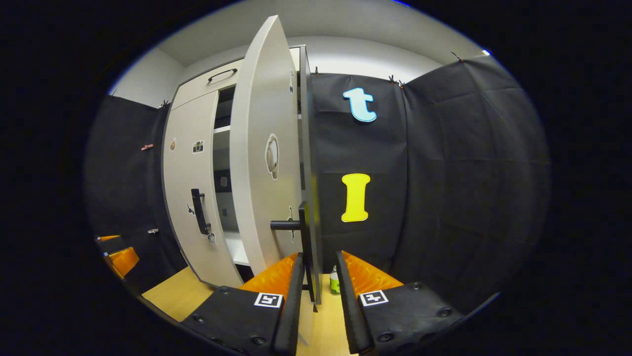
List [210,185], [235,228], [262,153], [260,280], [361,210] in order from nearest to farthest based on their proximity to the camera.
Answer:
[260,280]
[262,153]
[210,185]
[235,228]
[361,210]

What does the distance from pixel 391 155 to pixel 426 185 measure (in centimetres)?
27.1

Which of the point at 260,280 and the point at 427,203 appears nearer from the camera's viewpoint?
the point at 260,280

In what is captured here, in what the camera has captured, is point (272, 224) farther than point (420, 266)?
No

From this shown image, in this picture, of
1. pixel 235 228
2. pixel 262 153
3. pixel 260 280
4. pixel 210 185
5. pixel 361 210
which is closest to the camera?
pixel 260 280

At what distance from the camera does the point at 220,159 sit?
0.59m

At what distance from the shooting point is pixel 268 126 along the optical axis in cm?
14.1

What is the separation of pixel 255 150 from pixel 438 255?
92.6cm

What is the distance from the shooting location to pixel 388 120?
0.76 m

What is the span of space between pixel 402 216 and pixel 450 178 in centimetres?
39.0

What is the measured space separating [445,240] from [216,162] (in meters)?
1.16

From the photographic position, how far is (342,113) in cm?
75.4

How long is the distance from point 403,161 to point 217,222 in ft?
2.94

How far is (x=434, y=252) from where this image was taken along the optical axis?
58.0 cm

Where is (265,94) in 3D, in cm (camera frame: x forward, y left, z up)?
(12.6, 5.0, 9.6)

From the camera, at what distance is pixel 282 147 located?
7.88 inches

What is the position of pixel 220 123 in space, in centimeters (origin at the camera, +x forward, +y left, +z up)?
(55.5, 42.2, 28.9)

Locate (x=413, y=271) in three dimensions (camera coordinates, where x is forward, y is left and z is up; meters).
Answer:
(0.685, -0.583, -0.615)

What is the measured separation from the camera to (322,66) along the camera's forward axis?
0.76 m

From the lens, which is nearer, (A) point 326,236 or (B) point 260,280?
(B) point 260,280

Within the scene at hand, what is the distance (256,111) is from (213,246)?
0.42 meters

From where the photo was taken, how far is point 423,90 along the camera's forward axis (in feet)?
1.93

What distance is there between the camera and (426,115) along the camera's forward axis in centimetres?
62.1
